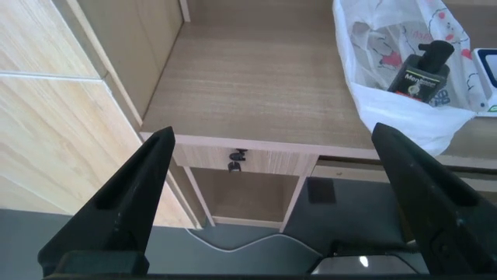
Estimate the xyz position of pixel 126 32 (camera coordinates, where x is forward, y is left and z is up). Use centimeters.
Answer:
(37.4, 18.2, 16.4)

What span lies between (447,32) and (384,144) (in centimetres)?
48.2

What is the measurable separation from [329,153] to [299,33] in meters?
0.319

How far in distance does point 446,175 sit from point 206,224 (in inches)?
42.54

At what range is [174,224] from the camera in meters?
1.019

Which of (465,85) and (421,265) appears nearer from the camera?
(465,85)

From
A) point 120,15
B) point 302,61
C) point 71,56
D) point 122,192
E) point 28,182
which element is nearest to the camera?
point 122,192

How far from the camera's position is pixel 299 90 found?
490 millimetres

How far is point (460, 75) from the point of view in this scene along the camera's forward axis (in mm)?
417

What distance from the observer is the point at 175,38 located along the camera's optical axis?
1.887 feet

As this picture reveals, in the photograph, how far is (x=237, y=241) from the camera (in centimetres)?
105.3

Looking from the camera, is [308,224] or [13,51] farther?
[308,224]

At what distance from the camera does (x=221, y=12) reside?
64.2 cm

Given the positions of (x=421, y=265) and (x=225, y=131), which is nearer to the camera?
(x=225, y=131)

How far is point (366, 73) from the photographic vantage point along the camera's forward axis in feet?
1.643

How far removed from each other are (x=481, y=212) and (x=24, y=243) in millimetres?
1456

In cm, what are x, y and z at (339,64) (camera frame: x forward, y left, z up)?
(53.5, -19.2, 16.5)

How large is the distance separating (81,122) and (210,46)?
299 millimetres

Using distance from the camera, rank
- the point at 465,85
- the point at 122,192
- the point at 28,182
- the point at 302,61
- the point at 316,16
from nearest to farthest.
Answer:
the point at 122,192
the point at 465,85
the point at 302,61
the point at 316,16
the point at 28,182

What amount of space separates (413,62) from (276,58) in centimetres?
25.5

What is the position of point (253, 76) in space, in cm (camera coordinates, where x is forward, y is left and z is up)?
(51.1, -1.0, 13.4)

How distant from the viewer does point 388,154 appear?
0.115 m

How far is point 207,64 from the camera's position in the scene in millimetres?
528
